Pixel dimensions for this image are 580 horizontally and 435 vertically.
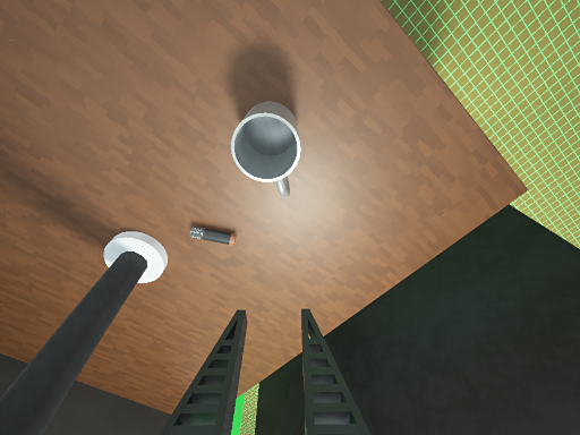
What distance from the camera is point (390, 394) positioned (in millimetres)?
571

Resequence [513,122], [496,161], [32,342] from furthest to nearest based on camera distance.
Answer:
[513,122] → [32,342] → [496,161]

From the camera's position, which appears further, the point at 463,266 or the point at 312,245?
the point at 463,266

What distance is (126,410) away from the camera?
24.98 inches

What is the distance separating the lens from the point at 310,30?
293 mm

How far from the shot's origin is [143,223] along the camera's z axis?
411 millimetres

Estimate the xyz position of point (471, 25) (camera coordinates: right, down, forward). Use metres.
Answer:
(0.565, -0.597, 0.843)

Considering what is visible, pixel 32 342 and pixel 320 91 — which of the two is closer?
pixel 320 91

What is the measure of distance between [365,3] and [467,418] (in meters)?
0.62

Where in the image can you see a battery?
[213, 235]

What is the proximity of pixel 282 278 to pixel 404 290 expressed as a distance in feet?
1.28

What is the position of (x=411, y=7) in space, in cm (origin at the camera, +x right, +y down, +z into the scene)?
(36.8, -63.4, 81.9)

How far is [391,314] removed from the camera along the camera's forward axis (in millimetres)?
685

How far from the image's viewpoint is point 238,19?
0.945ft

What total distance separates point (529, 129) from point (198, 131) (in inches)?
47.91

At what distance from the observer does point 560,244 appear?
1.608 feet

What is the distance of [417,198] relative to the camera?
0.40 m

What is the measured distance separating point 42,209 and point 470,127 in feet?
1.98

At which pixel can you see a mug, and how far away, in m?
(267, 145), 0.350 m
